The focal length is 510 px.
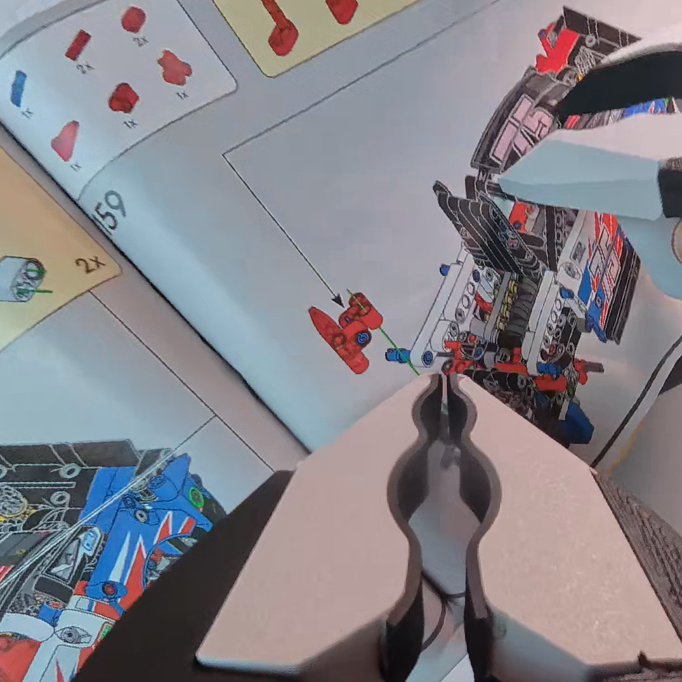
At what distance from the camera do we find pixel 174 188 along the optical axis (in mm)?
146

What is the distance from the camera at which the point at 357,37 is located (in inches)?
6.24

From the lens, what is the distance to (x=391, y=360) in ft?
0.510

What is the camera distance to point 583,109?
177 millimetres

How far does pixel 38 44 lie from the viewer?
14.3cm

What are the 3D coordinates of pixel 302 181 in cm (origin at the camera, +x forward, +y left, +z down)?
(15.2, 0.7, -4.1)

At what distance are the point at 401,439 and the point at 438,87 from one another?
0.378 ft

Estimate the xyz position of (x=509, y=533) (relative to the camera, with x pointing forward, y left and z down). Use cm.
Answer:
(7.5, -2.7, 3.1)

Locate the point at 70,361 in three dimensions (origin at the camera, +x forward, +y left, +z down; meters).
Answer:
(0.135, 0.060, 0.007)

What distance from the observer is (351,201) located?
0.156m

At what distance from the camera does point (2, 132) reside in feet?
0.469

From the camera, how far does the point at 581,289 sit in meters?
0.177

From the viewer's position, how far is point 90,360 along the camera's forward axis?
135 mm
